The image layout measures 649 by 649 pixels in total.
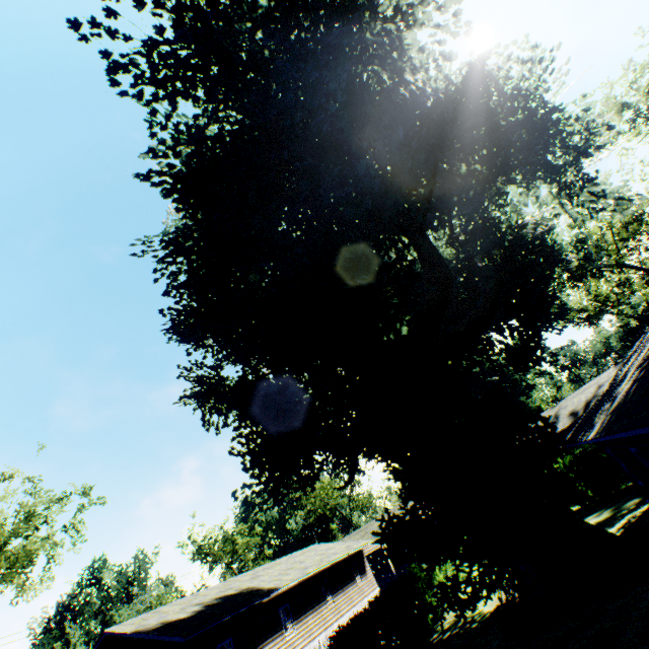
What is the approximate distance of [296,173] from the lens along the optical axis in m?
12.4

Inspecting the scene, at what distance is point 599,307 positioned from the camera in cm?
4644

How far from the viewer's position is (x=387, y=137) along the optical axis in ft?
43.6

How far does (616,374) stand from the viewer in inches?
564

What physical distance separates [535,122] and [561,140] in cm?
363

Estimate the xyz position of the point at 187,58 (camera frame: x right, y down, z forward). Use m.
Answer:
(-4.22, -8.17, 9.96)

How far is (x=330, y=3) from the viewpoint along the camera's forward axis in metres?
7.66

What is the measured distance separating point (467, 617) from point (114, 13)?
24.8 meters

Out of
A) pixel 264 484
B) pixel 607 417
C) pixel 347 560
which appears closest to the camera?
pixel 607 417

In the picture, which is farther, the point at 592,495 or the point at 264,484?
the point at 592,495

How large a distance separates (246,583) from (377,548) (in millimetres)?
18030

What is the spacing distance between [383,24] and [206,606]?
2787cm

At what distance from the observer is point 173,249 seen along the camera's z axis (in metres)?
19.4

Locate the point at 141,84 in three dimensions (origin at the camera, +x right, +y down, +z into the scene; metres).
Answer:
(-4.99, -6.54, 8.84)

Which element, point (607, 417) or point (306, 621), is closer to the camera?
point (607, 417)

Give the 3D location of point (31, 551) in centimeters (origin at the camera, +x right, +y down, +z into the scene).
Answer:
(-2002, 1551, 2220)

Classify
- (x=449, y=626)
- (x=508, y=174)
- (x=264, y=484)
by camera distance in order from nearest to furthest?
(x=508, y=174) → (x=449, y=626) → (x=264, y=484)

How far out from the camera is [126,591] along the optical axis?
248 ft

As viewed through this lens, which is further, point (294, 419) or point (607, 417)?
point (294, 419)

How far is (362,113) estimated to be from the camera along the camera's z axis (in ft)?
37.6

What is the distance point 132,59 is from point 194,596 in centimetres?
2875

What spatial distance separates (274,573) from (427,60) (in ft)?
108

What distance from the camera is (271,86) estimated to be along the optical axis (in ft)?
40.8
